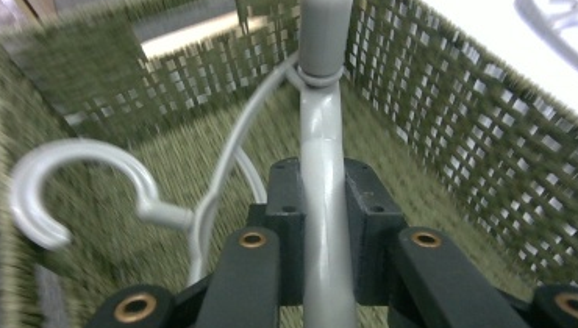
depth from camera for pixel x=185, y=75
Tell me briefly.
Looks like 28.8 cm.
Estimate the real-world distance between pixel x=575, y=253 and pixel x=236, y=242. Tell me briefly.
Around 21.2 cm.
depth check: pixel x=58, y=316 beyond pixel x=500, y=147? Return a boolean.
false
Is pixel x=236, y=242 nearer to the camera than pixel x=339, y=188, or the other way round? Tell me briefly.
The closer one is pixel x=236, y=242.
